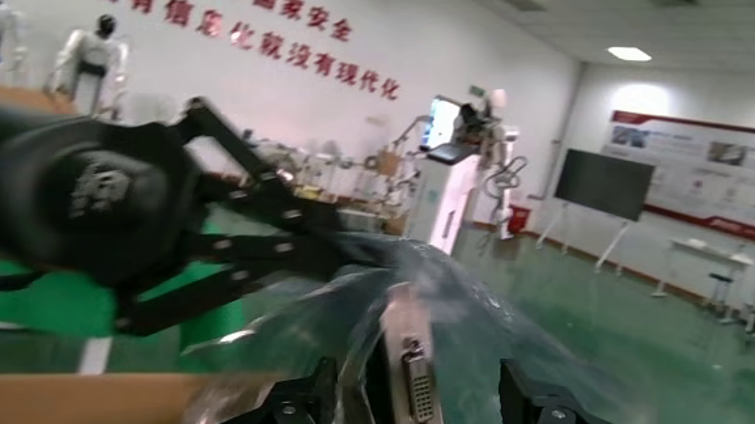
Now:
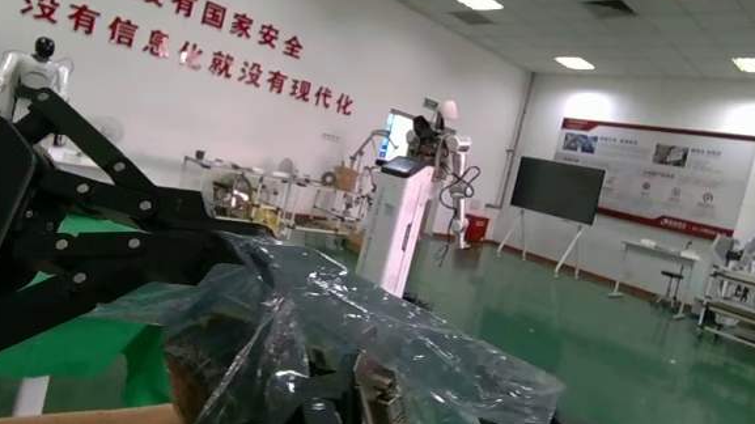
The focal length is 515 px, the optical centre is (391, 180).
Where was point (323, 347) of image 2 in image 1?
moved
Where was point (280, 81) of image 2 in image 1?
[328, 64]
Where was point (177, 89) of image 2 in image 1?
[228, 69]
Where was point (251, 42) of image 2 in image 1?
[301, 24]
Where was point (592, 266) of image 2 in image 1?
[635, 264]
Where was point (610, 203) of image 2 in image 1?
[658, 200]
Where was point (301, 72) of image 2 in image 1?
[349, 55]
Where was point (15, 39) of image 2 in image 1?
[78, 17]
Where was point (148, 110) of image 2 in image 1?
[200, 88]
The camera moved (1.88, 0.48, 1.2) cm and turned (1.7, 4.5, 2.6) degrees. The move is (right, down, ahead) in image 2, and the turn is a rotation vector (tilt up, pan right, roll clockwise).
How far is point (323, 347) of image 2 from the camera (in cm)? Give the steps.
Match in image 1: it moved, so can't triangulate
Depth by eye ~ 16.8 cm
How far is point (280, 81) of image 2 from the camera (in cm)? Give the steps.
Match in image 1: (328, 64)
Lens distortion: small
With the camera's turn undone = (328, 64) rotated by (-1.7, -4.5, -2.6) degrees = (282, 82)
Shift in x = 282 - 280 = 2 px, too small to triangulate
Depth by eye ~ 615.0 cm
